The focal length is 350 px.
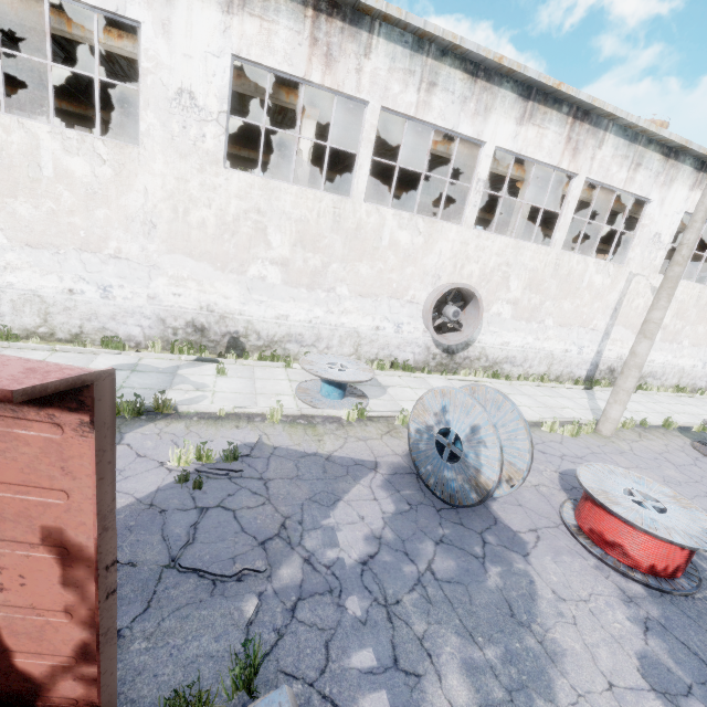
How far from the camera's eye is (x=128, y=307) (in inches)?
396

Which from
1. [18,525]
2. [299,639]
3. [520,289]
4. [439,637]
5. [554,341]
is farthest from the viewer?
[554,341]

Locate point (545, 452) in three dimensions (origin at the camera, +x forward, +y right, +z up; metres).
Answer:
(9.05, 4.91, -2.53)

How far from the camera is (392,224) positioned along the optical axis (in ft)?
37.6

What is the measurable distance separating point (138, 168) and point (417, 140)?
976cm

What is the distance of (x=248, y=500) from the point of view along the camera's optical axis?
552cm

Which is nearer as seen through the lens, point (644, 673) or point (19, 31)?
point (644, 673)

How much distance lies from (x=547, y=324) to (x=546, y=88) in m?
8.20

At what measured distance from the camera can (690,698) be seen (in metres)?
3.94

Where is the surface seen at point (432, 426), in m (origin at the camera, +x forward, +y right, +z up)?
(6.56, 1.47, -1.36)

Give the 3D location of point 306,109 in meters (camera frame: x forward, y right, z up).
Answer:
(11.88, -1.58, 8.19)

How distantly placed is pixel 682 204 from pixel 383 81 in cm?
1366

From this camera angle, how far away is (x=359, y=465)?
697 cm

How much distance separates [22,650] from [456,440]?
6140mm

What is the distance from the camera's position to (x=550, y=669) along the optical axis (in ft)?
13.0

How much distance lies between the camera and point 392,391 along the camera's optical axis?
1106 cm

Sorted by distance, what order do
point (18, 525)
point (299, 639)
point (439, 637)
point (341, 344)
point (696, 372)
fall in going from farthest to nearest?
point (696, 372) > point (341, 344) > point (439, 637) > point (299, 639) > point (18, 525)

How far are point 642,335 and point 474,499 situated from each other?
324 inches

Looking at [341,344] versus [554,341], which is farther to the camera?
[554,341]

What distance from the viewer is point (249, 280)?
1073cm

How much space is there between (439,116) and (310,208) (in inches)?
190

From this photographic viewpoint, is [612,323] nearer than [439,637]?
No

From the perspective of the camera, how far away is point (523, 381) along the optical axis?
14.4m
